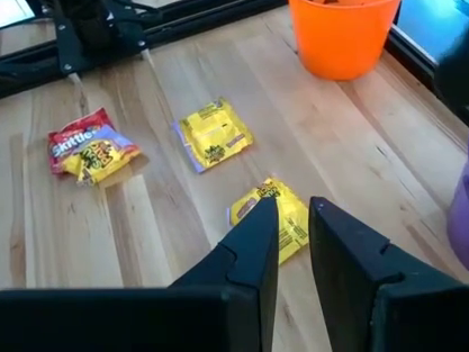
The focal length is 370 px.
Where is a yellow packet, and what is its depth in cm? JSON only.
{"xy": [215, 134], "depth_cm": 42.9}
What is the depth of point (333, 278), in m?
0.08
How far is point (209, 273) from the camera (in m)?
0.06
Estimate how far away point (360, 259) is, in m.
0.07
